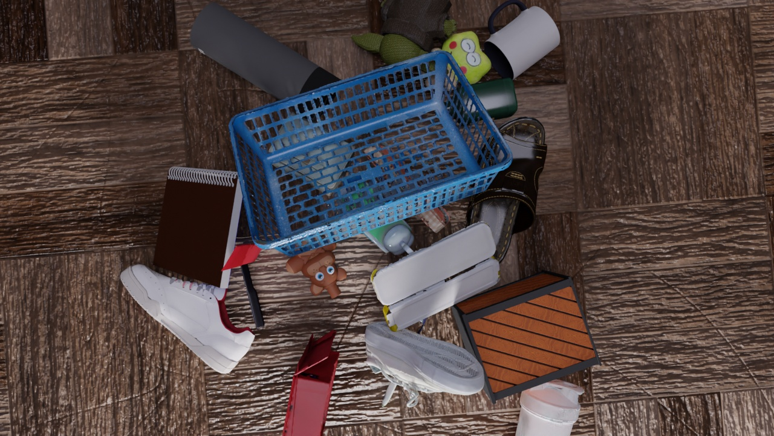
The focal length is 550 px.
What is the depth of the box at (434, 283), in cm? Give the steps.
Opposite edges: (381, 303), (496, 247)
Actual size parallel to the image plane ~ 20.4 cm
Size in pixels = sqrt((496 - 381)**2 + (303 - 247)**2) = 128 px
Distance from the camera = focal length * actual size / size in pixels = 550 * 20.4 / 128 = 87.7 cm
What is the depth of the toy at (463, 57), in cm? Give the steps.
Opposite edges: (451, 34), (486, 73)
Actual size parallel to the image plane ~ 8.8 cm
Size in pixels = sqrt((486 - 451)**2 + (73 - 34)**2) = 52 px
Distance from the camera = focal length * actual size / size in pixels = 550 * 8.8 / 52 = 93.1 cm
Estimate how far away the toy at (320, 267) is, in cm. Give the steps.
Opposite edges: (285, 266), (336, 247)
Actual size parallel to the image plane ~ 9.0 cm
Size in pixels = sqrt((336 - 285)**2 + (266 - 247)**2) = 54 px
Distance from the camera = focal length * actual size / size in pixels = 550 * 9.0 / 54 = 91.7 cm
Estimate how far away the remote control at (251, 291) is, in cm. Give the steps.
Opposite edges: (245, 264), (260, 328)
Actual size parallel to the image plane ~ 11.1 cm
Size in pixels = sqrt((260 - 245)**2 + (328 - 264)**2) = 66 px
Distance from the camera = focal length * actual size / size in pixels = 550 * 11.1 / 66 = 92.5 cm
